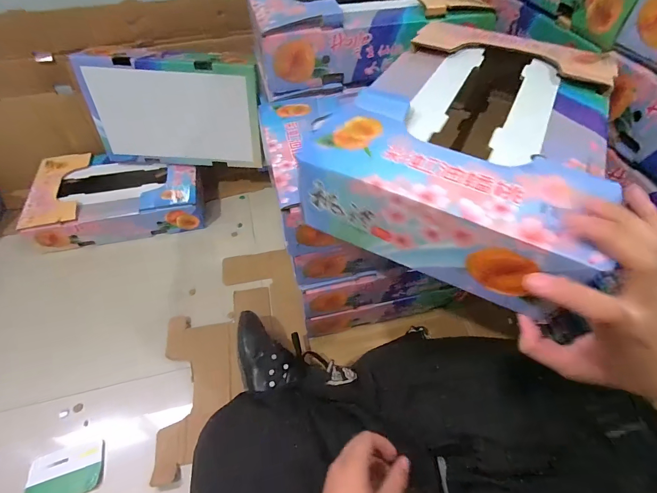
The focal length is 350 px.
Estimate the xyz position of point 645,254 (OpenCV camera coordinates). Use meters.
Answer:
(0.203, 0.005, 0.223)

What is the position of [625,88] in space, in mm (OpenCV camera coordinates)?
(391, -209, 459)

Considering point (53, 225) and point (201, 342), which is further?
point (53, 225)

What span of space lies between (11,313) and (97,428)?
2.026ft

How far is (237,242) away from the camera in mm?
902

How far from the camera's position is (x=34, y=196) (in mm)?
844

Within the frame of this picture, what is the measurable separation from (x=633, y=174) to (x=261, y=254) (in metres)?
0.72

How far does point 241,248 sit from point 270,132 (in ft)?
1.44

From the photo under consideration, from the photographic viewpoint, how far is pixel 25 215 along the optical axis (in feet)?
2.56

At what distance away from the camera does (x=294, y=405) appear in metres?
0.51

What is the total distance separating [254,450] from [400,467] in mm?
186

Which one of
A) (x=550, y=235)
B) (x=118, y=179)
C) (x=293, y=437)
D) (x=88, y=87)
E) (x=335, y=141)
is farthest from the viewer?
(x=118, y=179)

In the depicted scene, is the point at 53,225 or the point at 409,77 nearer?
the point at 409,77

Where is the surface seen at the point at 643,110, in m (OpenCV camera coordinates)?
(0.400, -0.173, 0.442)

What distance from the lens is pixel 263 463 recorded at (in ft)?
1.45

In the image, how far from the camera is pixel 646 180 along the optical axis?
0.46 metres

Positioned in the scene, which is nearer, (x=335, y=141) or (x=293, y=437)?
(x=335, y=141)

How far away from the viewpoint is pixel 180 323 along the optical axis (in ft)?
2.41

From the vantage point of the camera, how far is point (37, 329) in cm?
97.6

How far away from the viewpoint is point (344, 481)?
367 mm

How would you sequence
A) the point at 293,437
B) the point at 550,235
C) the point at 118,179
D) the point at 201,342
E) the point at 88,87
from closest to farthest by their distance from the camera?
the point at 550,235, the point at 293,437, the point at 201,342, the point at 88,87, the point at 118,179

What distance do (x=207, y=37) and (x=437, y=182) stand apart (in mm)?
854

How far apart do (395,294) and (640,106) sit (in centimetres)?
44.0
